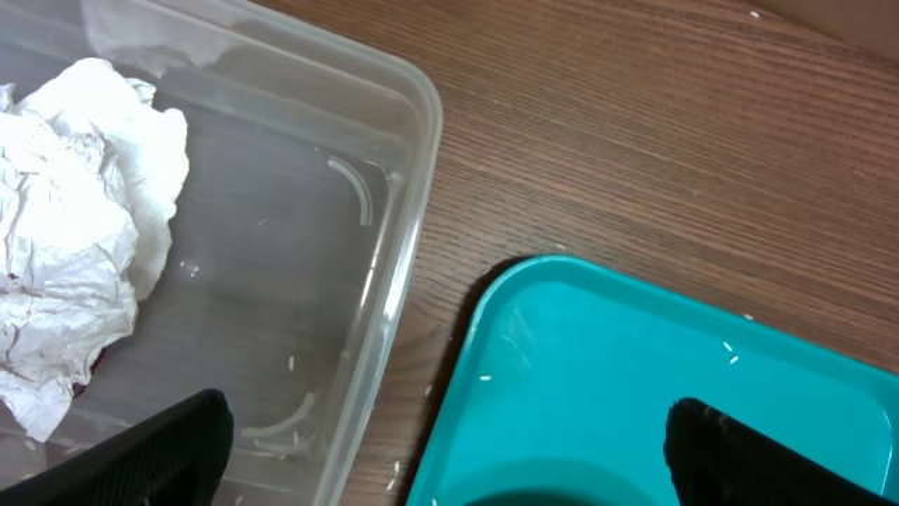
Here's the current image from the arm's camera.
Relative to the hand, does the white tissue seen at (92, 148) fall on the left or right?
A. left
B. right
A. left
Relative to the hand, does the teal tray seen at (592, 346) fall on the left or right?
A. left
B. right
B. right
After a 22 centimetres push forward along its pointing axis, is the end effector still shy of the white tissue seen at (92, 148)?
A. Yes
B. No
B. No
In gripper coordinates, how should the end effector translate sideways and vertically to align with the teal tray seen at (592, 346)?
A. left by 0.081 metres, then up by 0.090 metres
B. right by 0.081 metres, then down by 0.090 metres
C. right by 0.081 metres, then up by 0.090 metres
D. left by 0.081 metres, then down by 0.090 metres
B. right by 0.081 metres, then down by 0.090 metres
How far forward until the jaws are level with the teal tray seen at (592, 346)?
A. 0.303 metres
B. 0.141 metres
B. 0.141 metres
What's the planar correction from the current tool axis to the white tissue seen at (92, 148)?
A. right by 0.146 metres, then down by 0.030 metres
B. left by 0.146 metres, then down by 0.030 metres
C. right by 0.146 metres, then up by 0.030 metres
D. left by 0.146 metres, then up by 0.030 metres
D. left by 0.146 metres, then up by 0.030 metres
